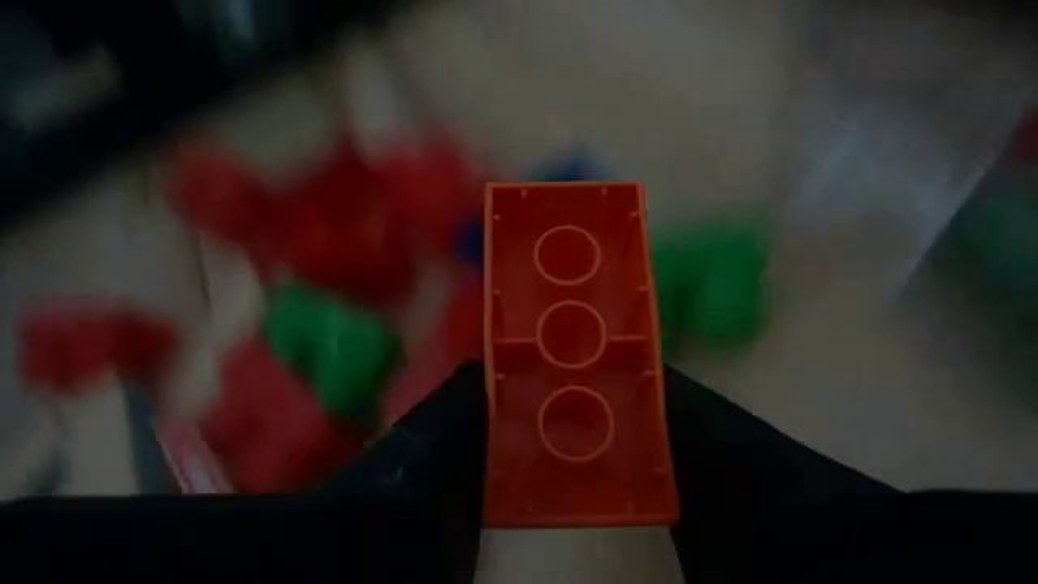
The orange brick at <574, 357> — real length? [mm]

Approximately 62 millimetres

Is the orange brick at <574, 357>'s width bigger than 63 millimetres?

No

